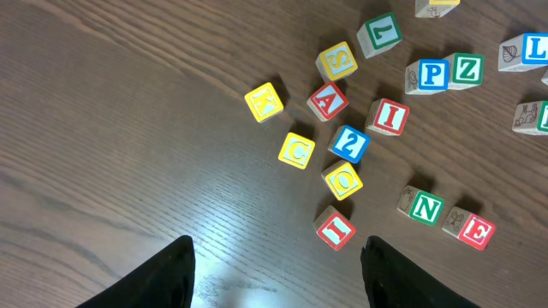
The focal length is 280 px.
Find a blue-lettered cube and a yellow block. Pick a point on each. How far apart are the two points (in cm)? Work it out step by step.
Blue-lettered cube: pixel (348, 144), depth ≈ 27.7 cm
Yellow block: pixel (263, 101), depth ≈ 27.5 cm
Gap across the image ≈ 9.5 cm
Depth gap = 27.7 - 27.5 = 0.2 cm
Distance = √(gap across the image² + depth gap²) = √(9.5² + 0.2²) = 9.5 cm
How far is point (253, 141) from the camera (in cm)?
30.9
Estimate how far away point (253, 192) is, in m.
0.31
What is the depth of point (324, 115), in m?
0.28
